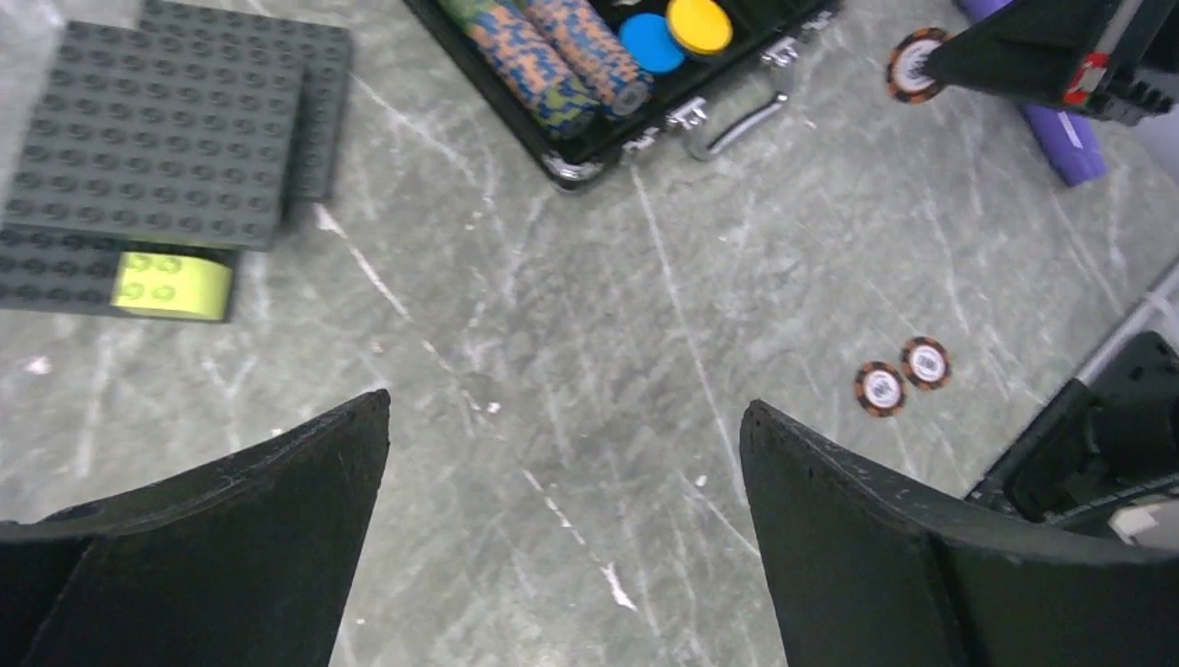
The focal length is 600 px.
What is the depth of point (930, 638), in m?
0.07
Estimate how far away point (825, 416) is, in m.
0.42
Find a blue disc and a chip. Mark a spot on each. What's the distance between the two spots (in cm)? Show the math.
Blue disc: at (644, 34), depth: about 44.3 cm
Chip: at (877, 378), depth: about 43.1 cm
Offset in the image plane: about 30.5 cm
Depth offset = 44.3 - 43.1 = 1.2 cm
Straight-line distance = sqrt(offset in the image plane^2 + depth offset^2) = sqrt(30.5^2 + 1.2^2) = 30.5 cm
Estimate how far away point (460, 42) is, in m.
0.40
